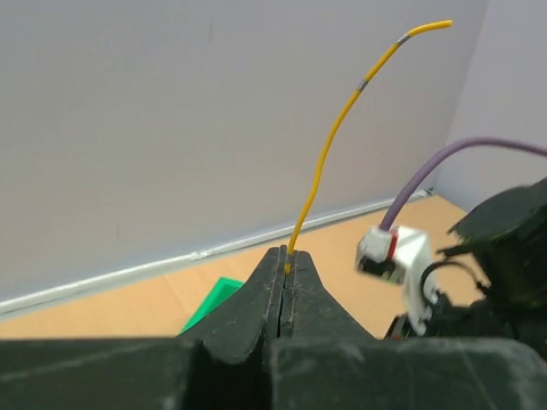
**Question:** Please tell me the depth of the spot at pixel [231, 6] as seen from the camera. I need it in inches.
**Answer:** 21.7

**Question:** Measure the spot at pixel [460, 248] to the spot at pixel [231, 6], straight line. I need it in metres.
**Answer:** 0.428

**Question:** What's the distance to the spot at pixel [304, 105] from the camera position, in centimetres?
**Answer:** 68.1

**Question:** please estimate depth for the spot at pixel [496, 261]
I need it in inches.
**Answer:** 9.7

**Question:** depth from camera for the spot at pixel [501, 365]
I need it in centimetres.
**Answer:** 3.2

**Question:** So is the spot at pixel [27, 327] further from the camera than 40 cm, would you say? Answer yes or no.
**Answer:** yes

